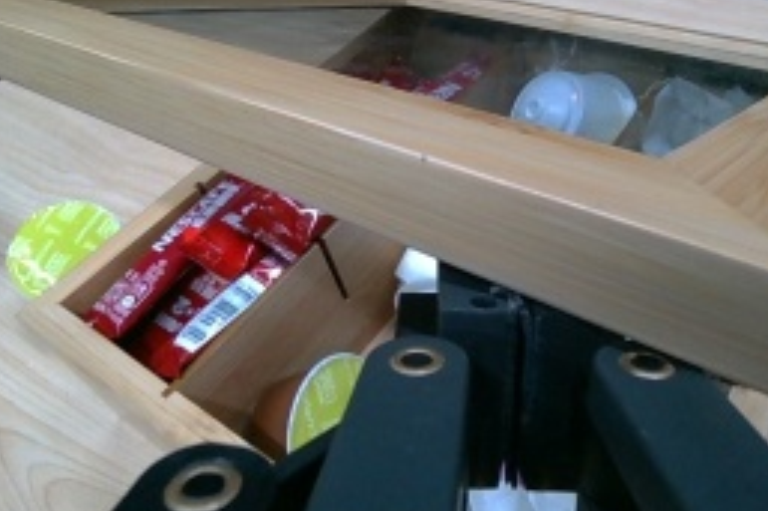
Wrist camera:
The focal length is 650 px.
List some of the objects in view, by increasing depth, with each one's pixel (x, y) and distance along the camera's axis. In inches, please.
1. red coffee stick packet: [174, 357], 8.0 in
2. red coffee stick packet: [285, 225], 8.9 in
3. red coffee stick packet: [162, 264], 9.2 in
4. red coffee stick packet: [195, 291], 9.9 in

